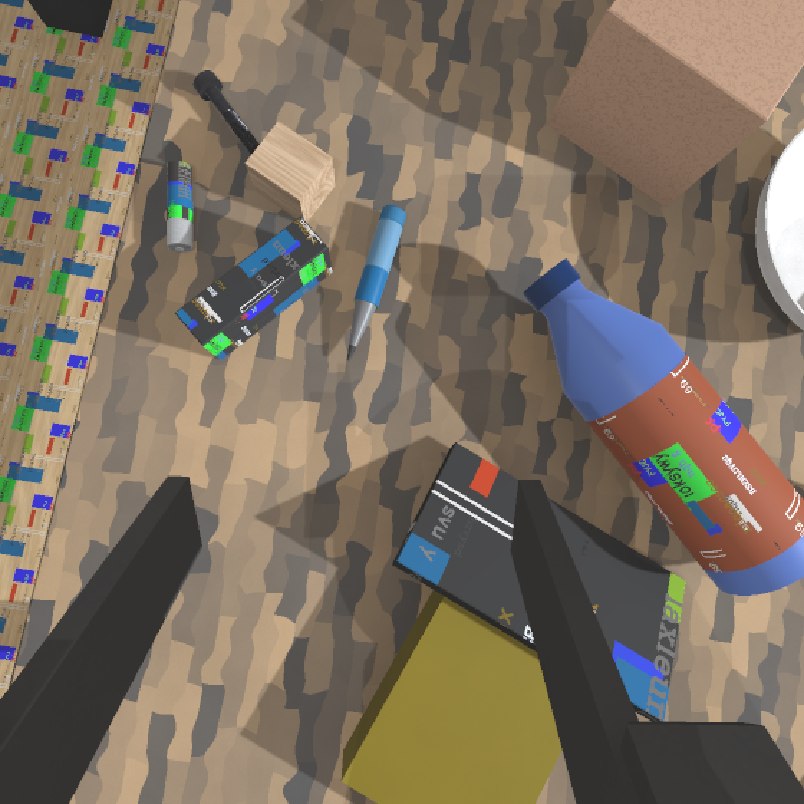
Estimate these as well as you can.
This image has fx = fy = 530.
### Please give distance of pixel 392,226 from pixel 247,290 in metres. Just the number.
0.094

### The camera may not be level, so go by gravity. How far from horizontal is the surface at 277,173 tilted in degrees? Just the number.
1

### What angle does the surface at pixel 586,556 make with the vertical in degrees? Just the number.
65

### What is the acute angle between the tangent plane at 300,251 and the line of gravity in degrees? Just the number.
90

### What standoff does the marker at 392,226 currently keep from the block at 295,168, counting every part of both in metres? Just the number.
0.034

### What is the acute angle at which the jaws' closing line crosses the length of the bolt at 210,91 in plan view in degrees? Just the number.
53

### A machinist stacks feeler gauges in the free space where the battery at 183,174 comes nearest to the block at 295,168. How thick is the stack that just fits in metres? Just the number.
0.036

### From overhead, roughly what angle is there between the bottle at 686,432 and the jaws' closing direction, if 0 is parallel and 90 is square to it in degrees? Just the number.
52

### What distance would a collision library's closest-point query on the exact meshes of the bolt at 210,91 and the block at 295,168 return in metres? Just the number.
0.011

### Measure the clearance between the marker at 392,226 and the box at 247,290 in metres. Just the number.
0.018

